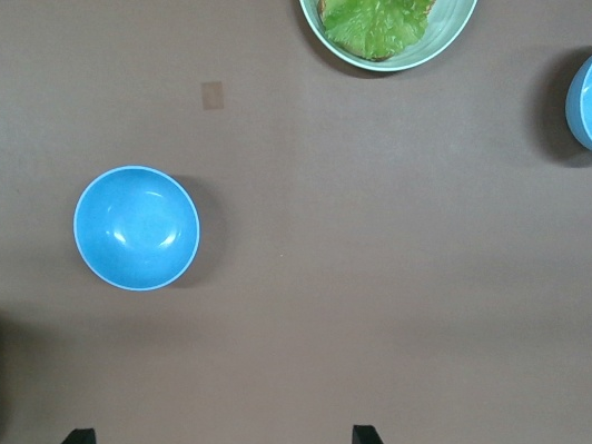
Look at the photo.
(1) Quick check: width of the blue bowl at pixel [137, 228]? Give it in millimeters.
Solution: 135 millimeters.
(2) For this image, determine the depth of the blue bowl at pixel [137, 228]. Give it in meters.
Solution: 0.508 meters.
